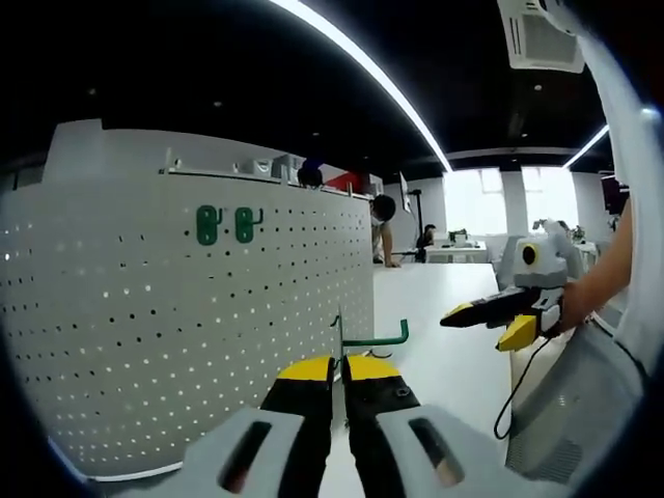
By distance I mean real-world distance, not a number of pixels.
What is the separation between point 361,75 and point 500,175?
14.846ft

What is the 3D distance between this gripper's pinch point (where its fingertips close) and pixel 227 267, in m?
0.172

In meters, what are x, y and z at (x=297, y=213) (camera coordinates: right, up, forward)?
(-0.057, 0.061, 0.326)

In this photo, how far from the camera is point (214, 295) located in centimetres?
22.3

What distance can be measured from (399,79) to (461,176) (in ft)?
11.695

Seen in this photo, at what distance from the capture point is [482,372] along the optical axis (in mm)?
331

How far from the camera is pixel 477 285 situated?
3.227 ft

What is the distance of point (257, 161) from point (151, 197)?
2.598 m

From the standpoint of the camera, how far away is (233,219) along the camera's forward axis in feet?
0.799

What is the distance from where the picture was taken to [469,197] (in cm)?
461.2

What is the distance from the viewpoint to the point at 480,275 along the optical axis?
119.9 cm

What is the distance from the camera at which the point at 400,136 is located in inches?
137.45

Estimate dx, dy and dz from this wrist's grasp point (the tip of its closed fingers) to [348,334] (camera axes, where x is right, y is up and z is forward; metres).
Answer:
(0.030, -0.118, 0.311)

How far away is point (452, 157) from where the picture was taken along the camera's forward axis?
409.7cm

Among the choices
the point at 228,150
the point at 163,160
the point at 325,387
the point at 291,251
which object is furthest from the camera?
the point at 228,150

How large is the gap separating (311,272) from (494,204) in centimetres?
575.8

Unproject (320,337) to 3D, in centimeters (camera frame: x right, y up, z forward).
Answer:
(-2.6, -14.8, 36.8)

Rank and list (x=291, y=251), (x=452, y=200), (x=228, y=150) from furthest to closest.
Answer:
1. (x=452, y=200)
2. (x=228, y=150)
3. (x=291, y=251)

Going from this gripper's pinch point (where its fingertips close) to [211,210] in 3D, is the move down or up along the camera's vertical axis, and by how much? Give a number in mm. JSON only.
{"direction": "up", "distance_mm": 100}

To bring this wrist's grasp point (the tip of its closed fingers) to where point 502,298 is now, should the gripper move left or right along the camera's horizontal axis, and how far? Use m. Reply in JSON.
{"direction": "right", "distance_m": 0.217}

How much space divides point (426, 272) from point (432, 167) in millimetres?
4321

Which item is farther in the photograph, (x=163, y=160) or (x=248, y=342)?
(x=163, y=160)

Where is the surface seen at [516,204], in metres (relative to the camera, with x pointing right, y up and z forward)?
(4.572, 1.229, 4.035)

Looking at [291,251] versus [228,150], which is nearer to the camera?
[291,251]

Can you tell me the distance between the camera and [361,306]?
0.478 metres

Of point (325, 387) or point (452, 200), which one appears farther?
point (452, 200)
